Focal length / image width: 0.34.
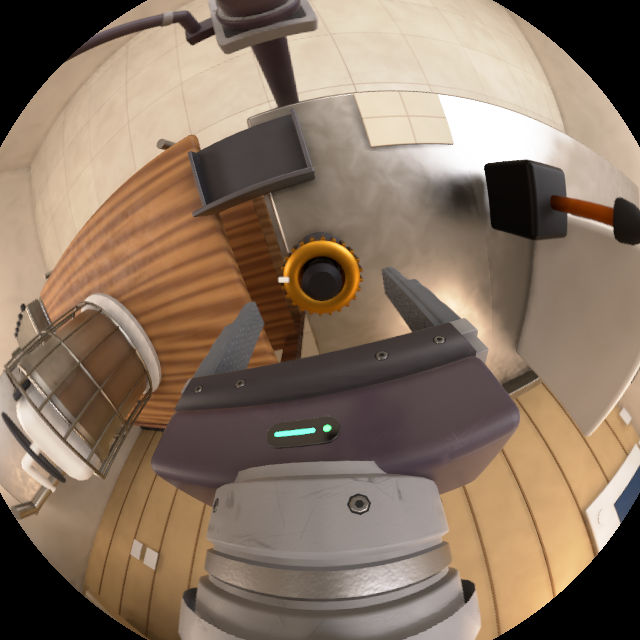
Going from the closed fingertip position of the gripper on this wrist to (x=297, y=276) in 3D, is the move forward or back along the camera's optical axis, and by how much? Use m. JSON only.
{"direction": "forward", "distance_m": 0.114}

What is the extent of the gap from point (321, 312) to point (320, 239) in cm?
10.7

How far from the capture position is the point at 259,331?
0.593 feet

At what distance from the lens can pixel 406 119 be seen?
0.842ft

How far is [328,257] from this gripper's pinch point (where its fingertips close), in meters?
0.151

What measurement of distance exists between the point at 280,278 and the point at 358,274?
0.108 meters

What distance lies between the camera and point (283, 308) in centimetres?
87.4

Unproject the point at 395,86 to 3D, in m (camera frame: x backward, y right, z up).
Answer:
(-0.698, 0.444, 1.372)

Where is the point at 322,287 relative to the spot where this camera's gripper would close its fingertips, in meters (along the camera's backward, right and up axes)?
(-0.098, 0.003, 0.023)

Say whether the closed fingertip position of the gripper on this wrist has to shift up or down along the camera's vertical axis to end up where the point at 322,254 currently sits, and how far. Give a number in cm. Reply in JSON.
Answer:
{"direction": "up", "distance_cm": 6.8}

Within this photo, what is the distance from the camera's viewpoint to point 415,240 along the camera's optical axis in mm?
380

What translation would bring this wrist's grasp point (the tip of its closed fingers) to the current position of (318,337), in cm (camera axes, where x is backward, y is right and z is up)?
(-29.8, -0.3, -5.8)

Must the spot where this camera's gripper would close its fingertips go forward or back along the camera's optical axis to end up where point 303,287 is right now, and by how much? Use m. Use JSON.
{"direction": "forward", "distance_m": 0.105}

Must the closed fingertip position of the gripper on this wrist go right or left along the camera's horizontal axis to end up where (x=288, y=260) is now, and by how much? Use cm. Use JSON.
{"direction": "left", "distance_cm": 4.3}

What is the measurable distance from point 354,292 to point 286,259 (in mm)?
106

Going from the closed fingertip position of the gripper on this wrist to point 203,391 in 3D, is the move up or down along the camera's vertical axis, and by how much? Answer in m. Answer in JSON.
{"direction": "down", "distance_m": 0.047}

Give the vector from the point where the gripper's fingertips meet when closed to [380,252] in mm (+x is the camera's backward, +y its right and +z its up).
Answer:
(-209, 115, 109)

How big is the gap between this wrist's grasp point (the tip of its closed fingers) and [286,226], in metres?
0.245

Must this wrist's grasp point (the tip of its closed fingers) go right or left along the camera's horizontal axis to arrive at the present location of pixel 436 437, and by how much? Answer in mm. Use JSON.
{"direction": "right", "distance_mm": 25}

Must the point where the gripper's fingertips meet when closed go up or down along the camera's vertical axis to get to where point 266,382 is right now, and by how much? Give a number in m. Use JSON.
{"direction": "down", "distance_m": 0.041}
